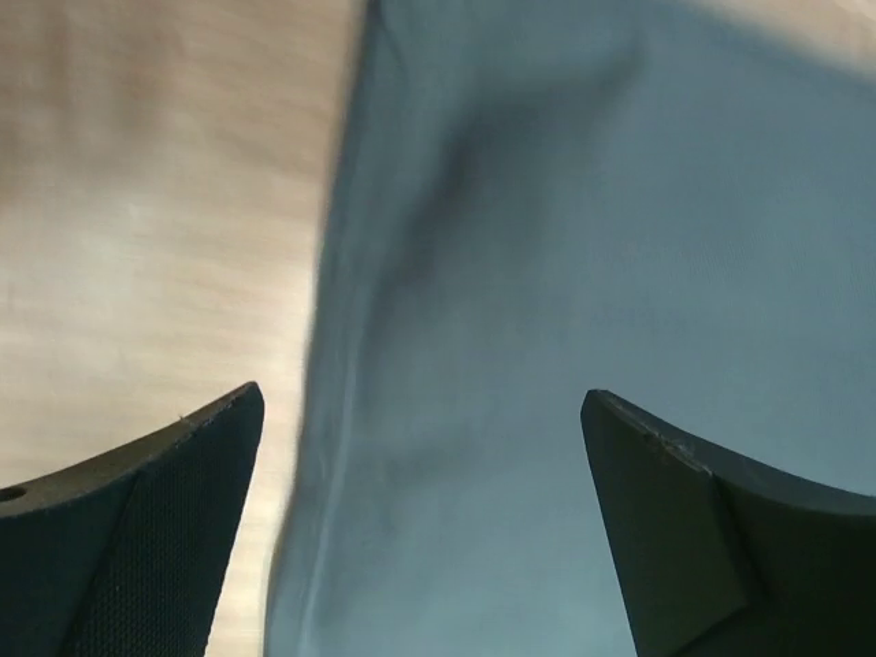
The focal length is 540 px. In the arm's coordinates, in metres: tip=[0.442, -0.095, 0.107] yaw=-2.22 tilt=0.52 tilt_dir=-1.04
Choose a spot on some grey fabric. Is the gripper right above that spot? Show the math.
Grey fabric: at (594, 192)
Going straight down, the gripper lands at: (385, 295)
Gap right in the image ≈ 0.090 m
Gap up in the image ≈ 0.041 m
Image right, in the arm's axes = (cos(yaw), sin(yaw)) = (cos(-2.22), sin(-2.22)) = (-0.605, -0.797)
Image up, in the arm's axes = (-sin(yaw), cos(yaw)) = (0.797, -0.605)
Move = gap right * image right + gap up * image up = 0.090 * (-0.605, -0.797) + 0.041 * (0.797, -0.605) = (-0.022, -0.097) m
Goal = tip + move = (0.442, -0.095) + (-0.022, -0.097) = (0.420, -0.192) m
Distance to move = sqrt((-0.022)^2 + (-0.097)^2) = 0.099 m
Lined up (within 0.02 m)? 0.099 >= 0.02, so no
